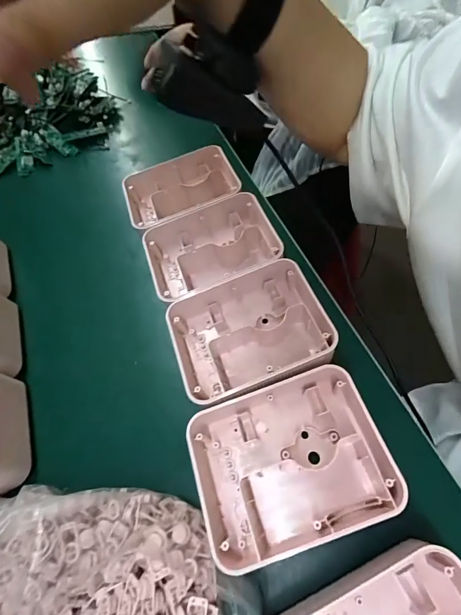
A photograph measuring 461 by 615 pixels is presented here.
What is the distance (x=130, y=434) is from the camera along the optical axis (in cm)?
32.4

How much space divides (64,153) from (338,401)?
1.694 feet

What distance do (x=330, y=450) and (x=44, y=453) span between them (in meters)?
0.243

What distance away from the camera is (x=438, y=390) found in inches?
15.10

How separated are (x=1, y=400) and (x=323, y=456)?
27.3 cm

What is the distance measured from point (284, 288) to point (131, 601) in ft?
0.837

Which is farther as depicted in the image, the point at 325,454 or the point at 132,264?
the point at 132,264

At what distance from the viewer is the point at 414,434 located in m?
0.259

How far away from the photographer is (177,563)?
0.210 metres

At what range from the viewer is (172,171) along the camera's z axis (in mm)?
395

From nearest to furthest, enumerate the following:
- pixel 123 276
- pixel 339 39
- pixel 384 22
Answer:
pixel 339 39 < pixel 384 22 < pixel 123 276

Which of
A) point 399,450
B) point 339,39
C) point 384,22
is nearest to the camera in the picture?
point 339,39

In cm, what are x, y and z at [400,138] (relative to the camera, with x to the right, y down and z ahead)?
(12.8, -12.8, 23.5)

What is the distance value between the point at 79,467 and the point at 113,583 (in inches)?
4.07

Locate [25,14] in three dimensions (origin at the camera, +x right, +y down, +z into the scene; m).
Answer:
(-0.071, -0.102, 0.109)

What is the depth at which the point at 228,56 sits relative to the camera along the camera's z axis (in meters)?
0.167

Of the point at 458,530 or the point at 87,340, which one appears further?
the point at 87,340

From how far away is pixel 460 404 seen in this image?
348mm

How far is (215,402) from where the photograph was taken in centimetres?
24.8

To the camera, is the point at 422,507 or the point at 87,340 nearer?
the point at 422,507

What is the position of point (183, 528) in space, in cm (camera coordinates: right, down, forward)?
(-3.2, 15.1, 22.7)

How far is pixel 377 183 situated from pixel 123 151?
381 mm

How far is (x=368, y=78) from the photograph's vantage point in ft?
0.780
